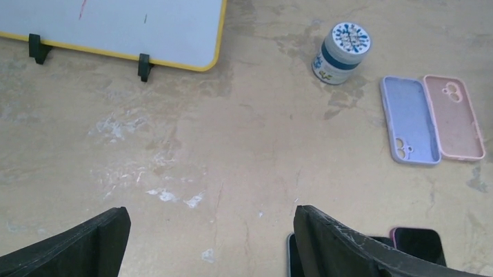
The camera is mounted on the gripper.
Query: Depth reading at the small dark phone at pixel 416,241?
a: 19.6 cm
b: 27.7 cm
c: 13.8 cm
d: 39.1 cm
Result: d
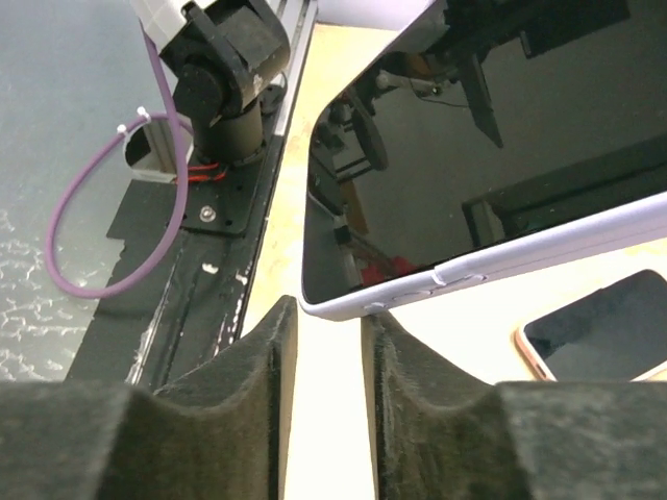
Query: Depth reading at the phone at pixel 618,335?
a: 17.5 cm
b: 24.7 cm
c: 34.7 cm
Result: c
